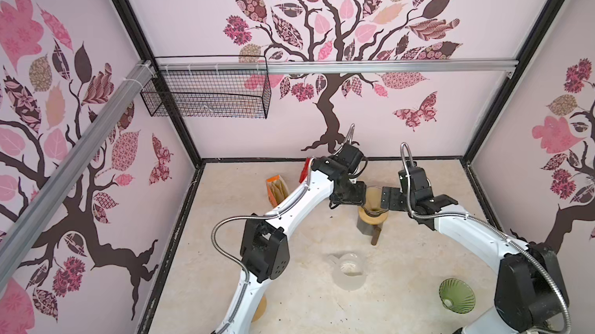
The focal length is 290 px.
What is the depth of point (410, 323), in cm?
82.2
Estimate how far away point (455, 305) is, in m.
0.839
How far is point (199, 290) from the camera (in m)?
0.869
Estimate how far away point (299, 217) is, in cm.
61.2
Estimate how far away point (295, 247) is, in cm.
97.3
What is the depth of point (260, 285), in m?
0.600
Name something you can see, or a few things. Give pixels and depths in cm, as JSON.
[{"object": "frosted white glass pitcher", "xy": [349, 272], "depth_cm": 91.6}, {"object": "green glass dripper", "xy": [456, 295], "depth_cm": 84.4}, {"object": "black wire basket", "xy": [240, 83], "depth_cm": 95.4}]
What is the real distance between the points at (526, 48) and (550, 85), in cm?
17.8
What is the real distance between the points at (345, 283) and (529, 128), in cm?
76.8
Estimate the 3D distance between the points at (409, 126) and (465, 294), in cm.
66.6
